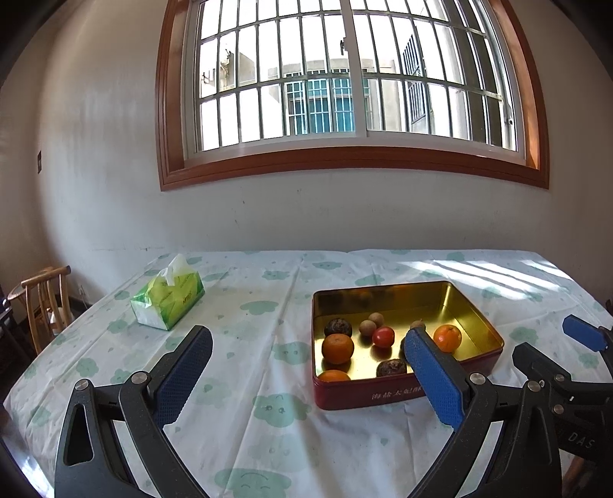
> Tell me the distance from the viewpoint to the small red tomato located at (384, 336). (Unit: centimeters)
That's 28.7 cm.
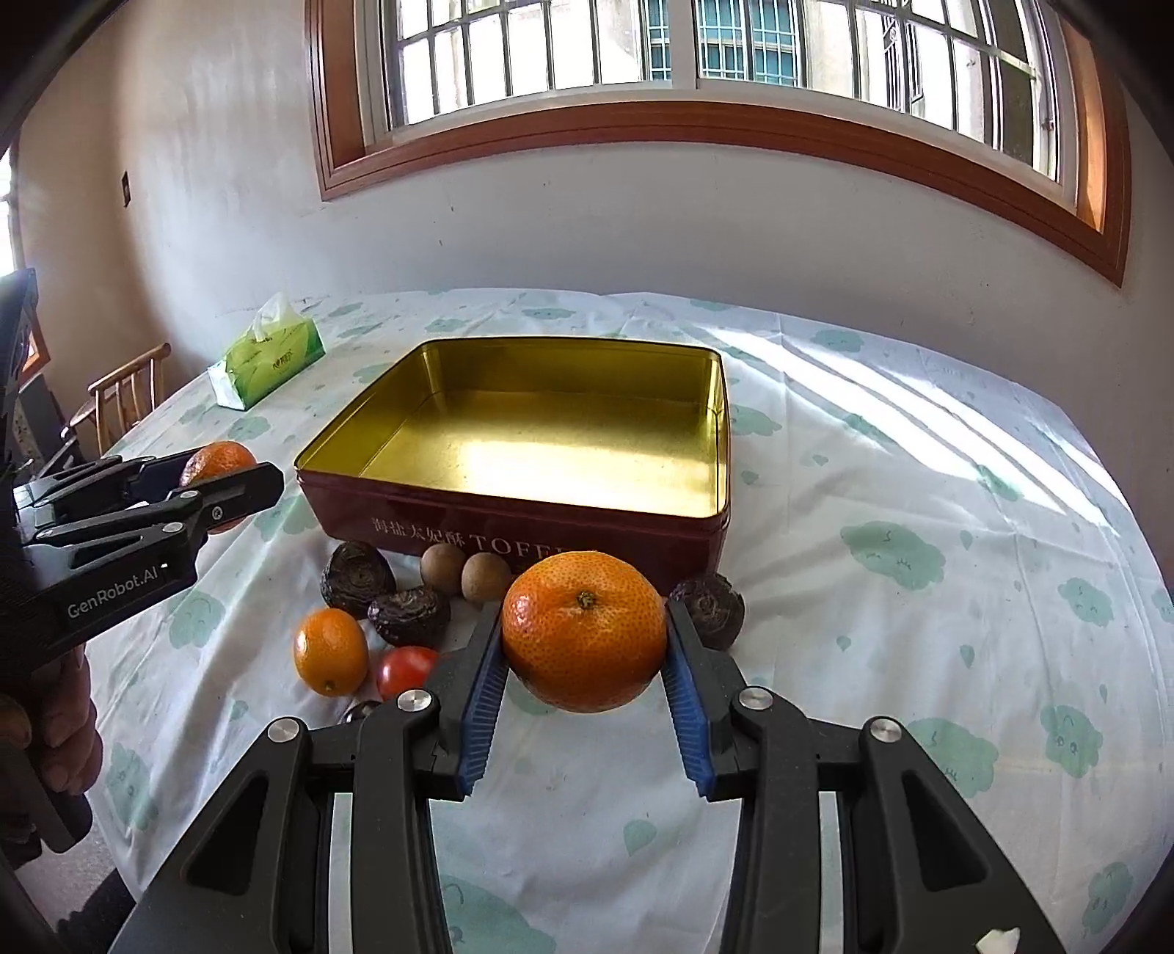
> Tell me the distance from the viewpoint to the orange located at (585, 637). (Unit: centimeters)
That's 9.5 cm.
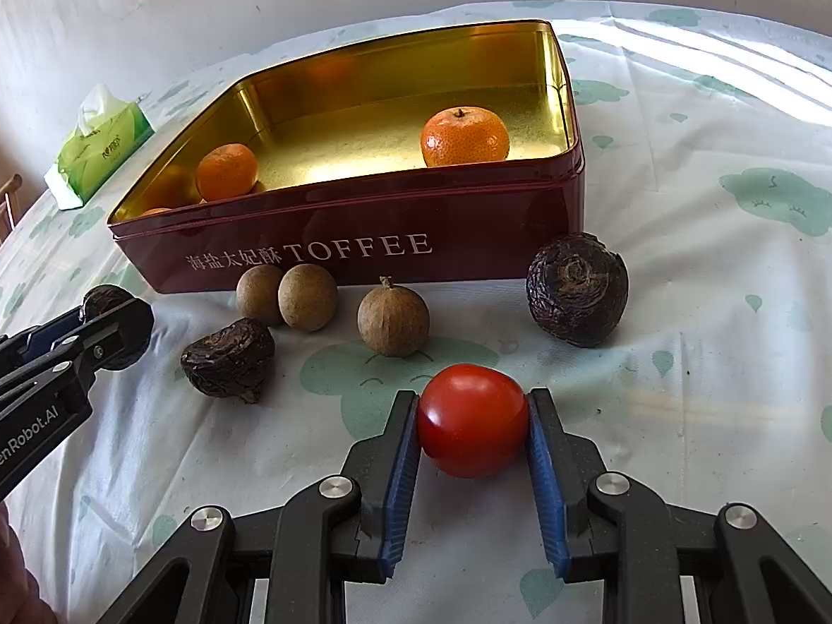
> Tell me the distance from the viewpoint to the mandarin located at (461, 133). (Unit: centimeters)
That's 18.6 cm.
